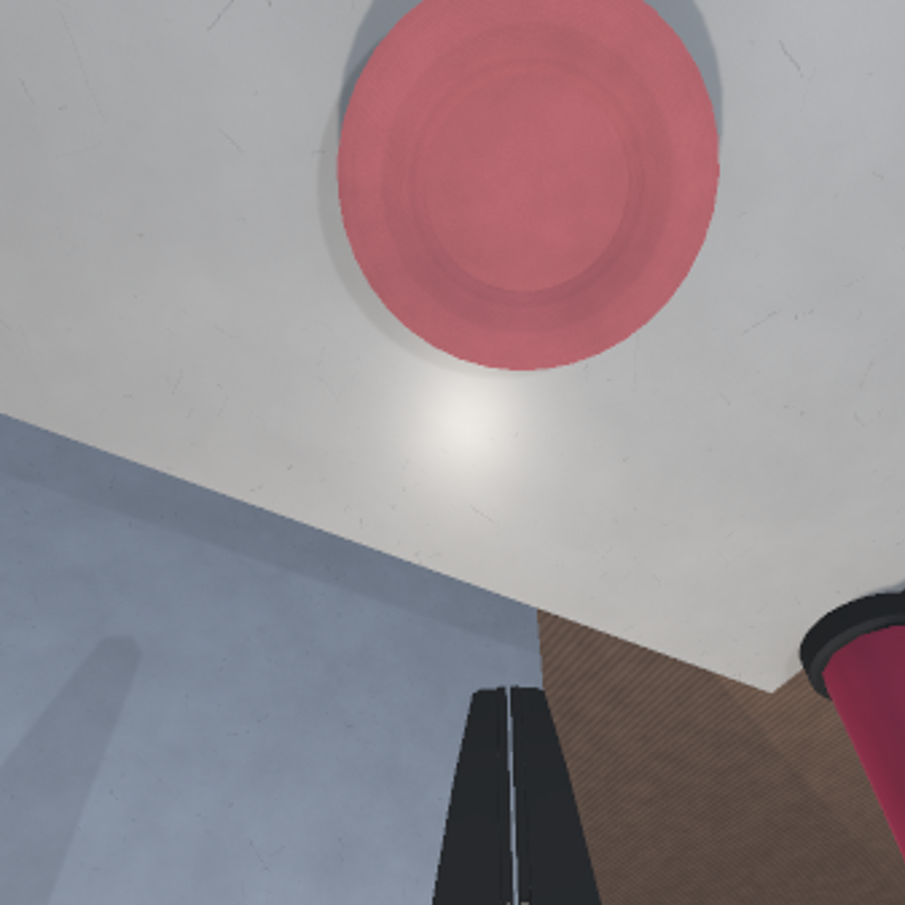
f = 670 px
Query: Nearer to the end effector: the point at x=825, y=280 or the plate seen at x=527, y=175?
1) the point at x=825, y=280 2) the plate seen at x=527, y=175
Result: 2) the plate seen at x=527, y=175
Query: What's the horizontal offset of the point at x=798, y=304 from the tool tip in this view?
1) left 0.133 metres 2) right 0.133 metres
Result: 2) right 0.133 metres
Query: Report the distance the point at x=798, y=304 lies ahead of the fingertips along the gripper's heading.
1) 0.203 metres 2) 0.295 metres
Result: 1) 0.203 metres
